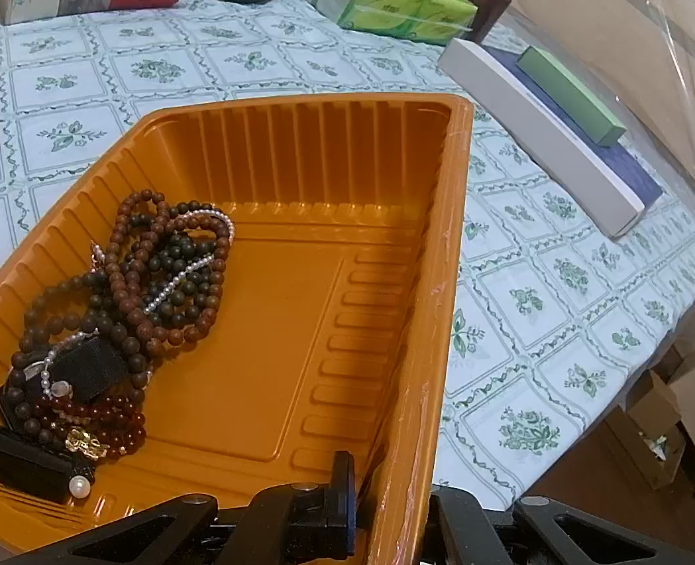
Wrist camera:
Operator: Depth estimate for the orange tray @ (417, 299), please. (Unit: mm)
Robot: Looks like 136 mm.
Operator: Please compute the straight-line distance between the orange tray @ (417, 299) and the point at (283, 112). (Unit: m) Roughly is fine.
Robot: I'd say 0.17 m.
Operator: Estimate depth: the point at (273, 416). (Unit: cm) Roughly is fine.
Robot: It's roughly 18 cm from the lens.
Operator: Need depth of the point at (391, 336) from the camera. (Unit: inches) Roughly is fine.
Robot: 8 in from the camera.
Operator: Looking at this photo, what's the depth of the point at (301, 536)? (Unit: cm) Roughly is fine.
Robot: Its depth is about 8 cm.
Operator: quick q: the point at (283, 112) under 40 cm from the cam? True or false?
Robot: true
